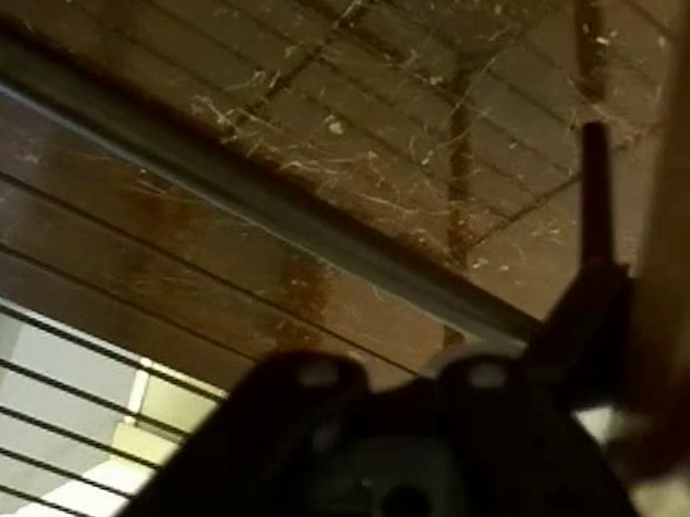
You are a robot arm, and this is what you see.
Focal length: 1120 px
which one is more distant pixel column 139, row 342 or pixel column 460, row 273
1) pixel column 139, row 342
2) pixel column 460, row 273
2) pixel column 460, row 273
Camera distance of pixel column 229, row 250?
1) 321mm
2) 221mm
1) 321mm
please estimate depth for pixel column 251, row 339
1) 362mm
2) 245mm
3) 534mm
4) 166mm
1) 362mm
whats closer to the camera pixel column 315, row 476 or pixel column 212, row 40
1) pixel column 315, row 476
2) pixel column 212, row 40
1) pixel column 315, row 476
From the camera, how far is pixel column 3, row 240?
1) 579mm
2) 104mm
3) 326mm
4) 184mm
3) 326mm
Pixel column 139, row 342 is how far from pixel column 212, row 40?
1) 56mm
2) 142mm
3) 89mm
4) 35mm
2) 142mm
